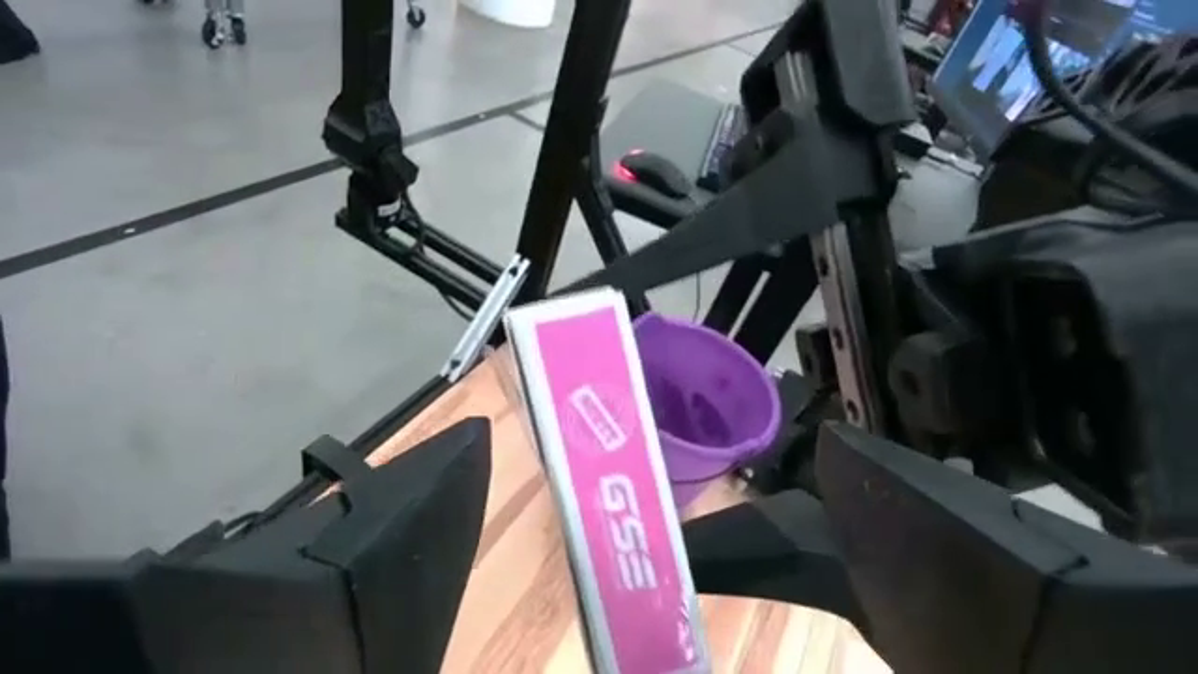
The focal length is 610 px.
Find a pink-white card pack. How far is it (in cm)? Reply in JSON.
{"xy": [571, 339], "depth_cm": 9.8}
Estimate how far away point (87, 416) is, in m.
1.40
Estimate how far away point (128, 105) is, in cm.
234.1
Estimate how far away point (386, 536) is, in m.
0.07
